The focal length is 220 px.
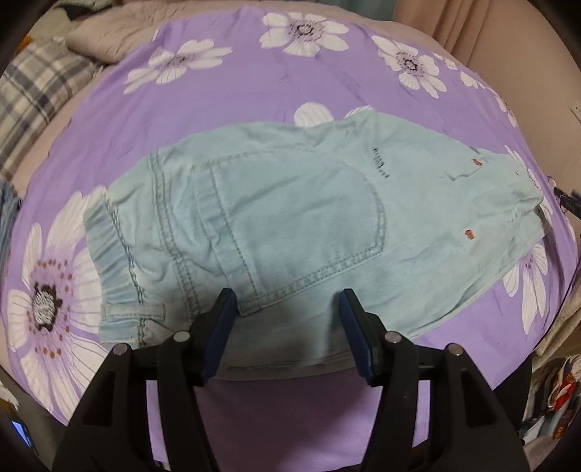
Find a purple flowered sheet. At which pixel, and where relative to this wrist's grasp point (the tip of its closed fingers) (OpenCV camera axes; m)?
(254,84), offset (-0.052, -0.246, 0.122)

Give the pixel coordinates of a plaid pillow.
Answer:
(32, 101)

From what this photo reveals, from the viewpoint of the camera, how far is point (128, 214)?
0.122m

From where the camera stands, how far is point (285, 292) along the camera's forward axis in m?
0.115

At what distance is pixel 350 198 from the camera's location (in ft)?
0.470

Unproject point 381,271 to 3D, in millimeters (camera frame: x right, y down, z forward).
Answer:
(54, 21, 126)

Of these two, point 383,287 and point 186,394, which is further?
point 383,287

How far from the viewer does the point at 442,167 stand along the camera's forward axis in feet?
0.664

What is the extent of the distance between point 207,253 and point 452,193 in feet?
0.760

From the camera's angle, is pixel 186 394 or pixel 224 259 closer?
pixel 186 394

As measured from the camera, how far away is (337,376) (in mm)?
104

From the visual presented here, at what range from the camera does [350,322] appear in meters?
0.092

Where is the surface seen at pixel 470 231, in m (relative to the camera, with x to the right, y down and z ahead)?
(0.173, -0.005, 0.164)

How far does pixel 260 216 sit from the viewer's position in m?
0.130

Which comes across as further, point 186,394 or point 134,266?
point 134,266

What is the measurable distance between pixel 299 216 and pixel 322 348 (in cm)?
7.7

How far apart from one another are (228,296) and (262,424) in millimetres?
75

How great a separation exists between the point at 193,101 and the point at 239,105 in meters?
0.065

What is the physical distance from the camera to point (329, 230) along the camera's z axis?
5.17 inches
